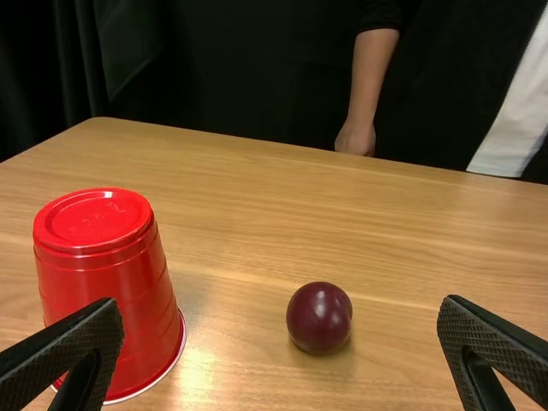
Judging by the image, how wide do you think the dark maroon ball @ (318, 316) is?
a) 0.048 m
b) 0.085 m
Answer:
a
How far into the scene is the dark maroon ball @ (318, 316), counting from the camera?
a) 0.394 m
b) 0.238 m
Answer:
b
